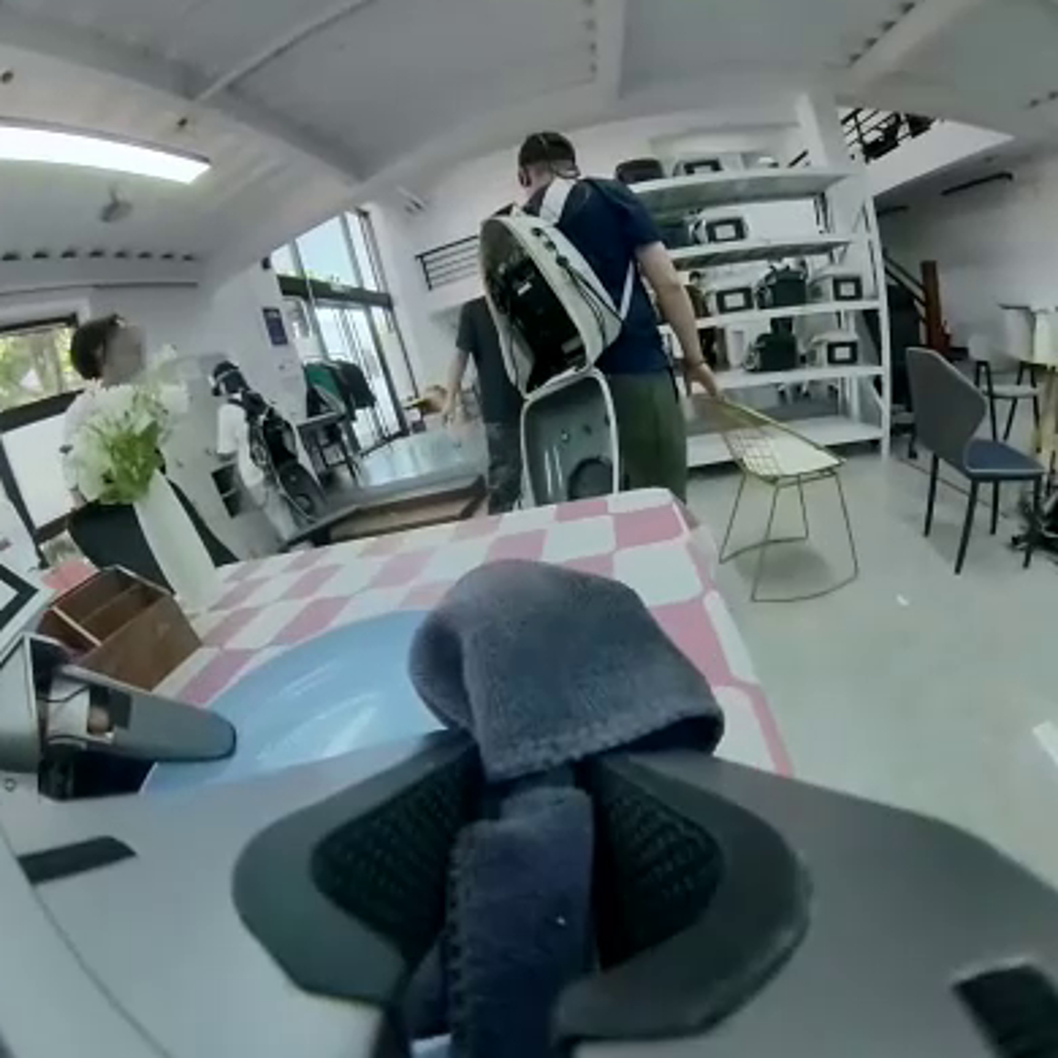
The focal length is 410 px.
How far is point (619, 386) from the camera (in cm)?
103.4
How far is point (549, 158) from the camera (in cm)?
90.8
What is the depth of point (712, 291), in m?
2.166
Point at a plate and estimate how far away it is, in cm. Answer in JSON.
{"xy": [313, 679], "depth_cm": 24.1}
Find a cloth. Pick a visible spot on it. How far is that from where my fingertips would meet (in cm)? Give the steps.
Where the fingertips would meet: at (509, 727), depth ≈ 10.7 cm
Cloth: at (543, 665), depth ≈ 9.1 cm
Ahead = object depth - fingertip depth = 9.1 - 10.7 = -1.6 cm
Right of the fingertips ≈ 0.9 cm
Down from the fingertips ≈ -2.3 cm
Total distance = sqrt(ahead^2 + right^2 + down^2) = sqrt((-1.6)^2 + 0.9^2 + (-2.3)^2) = 2.9 cm
